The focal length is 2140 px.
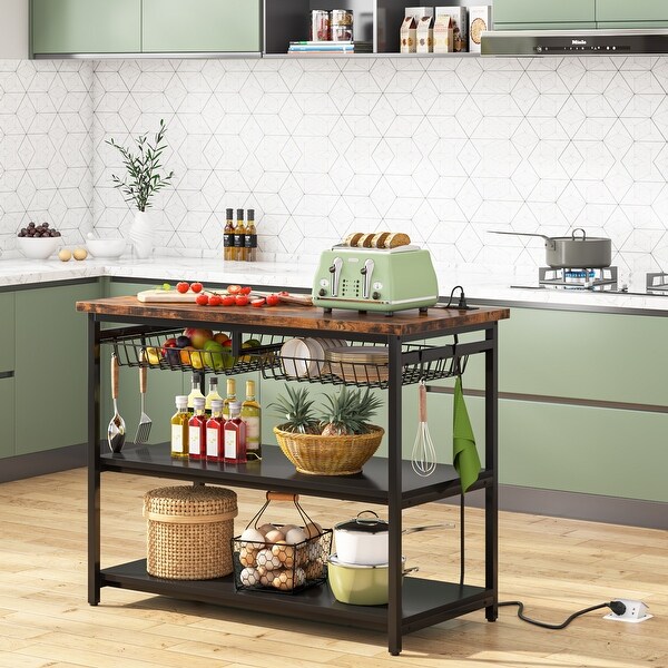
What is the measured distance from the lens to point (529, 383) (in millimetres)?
8288

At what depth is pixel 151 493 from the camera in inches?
262

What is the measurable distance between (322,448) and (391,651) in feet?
2.04

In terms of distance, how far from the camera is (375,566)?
6.08 m

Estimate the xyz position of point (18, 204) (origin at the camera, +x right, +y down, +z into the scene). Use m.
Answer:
(-1.50, -0.62, 10.22)

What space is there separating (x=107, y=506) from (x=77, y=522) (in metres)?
0.40

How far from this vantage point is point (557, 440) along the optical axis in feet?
27.1

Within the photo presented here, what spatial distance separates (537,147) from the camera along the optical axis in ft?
29.7

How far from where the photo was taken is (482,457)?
28.3 ft

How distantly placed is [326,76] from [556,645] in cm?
427

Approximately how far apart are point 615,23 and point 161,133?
9.72ft

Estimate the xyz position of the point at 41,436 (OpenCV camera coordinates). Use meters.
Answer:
(-1.29, 0.45, 9.44)

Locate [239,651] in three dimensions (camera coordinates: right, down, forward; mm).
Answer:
(-264, 893, 6021)

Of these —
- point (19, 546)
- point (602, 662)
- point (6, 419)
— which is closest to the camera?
point (602, 662)

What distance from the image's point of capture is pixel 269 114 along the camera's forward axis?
10.0 meters

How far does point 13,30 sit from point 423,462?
454 cm

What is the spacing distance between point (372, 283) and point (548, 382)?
7.75ft

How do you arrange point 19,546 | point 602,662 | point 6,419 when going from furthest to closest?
point 6,419, point 19,546, point 602,662

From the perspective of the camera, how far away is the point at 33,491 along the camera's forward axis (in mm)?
9053

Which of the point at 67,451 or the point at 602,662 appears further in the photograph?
the point at 67,451

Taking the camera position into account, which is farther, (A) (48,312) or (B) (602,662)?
(A) (48,312)

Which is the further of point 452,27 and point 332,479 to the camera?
point 452,27

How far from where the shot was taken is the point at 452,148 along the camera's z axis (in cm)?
936
